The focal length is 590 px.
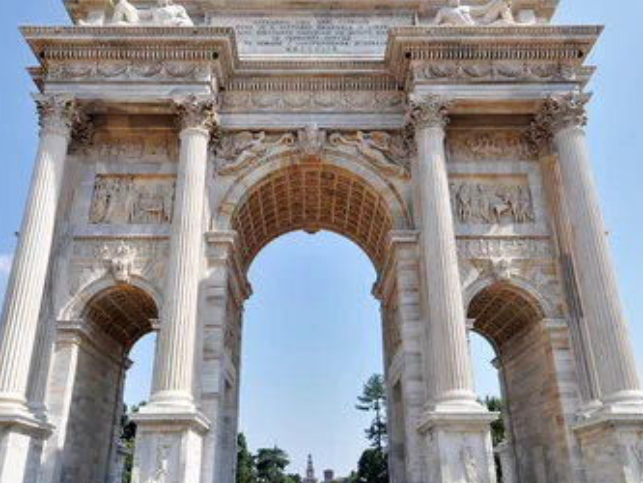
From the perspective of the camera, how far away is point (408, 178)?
922 inches

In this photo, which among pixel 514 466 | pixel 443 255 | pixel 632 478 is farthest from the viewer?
pixel 514 466

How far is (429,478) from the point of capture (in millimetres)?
17571

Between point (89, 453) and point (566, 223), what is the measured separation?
19.8 m

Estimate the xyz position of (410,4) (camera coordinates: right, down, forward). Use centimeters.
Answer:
(404, -1079, 2686)

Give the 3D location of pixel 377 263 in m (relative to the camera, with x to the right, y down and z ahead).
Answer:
(2.59, 1.00, 27.29)

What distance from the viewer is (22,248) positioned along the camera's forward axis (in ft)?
65.0

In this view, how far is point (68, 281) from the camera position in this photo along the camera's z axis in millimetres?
21322

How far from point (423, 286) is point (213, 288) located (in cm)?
765

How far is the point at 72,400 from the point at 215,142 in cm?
1092

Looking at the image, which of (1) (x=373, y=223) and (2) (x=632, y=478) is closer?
(2) (x=632, y=478)

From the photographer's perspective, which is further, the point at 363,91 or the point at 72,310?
the point at 363,91

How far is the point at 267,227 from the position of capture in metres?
27.7

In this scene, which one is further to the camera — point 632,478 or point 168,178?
point 168,178

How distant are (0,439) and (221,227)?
1005 cm

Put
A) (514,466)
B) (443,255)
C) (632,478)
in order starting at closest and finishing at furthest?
(632,478)
(443,255)
(514,466)

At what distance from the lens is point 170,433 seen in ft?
55.9

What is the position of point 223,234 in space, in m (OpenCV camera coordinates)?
(-3.68, -0.27, 21.98)

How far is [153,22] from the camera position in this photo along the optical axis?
24.0 metres

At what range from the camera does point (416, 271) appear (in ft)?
72.1

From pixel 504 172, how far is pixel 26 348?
728 inches

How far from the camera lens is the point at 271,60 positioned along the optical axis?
24.3m

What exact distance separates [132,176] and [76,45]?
17.8 feet
